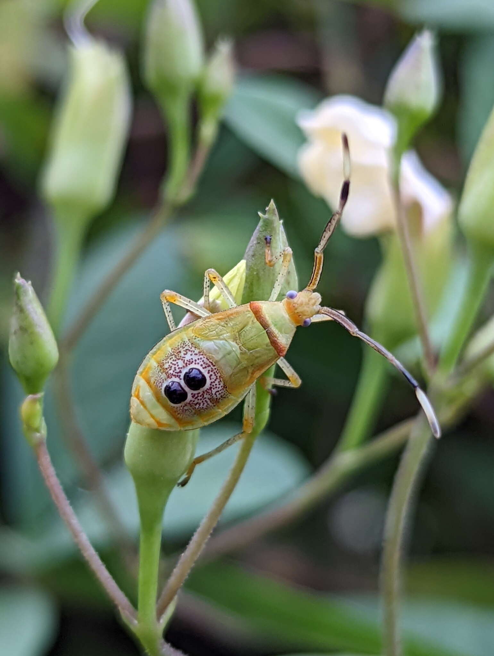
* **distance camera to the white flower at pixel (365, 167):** 9.9 centimetres
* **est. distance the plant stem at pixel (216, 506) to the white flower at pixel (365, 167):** 3.5 centimetres
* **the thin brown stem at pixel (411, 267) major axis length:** 1.6 centimetres
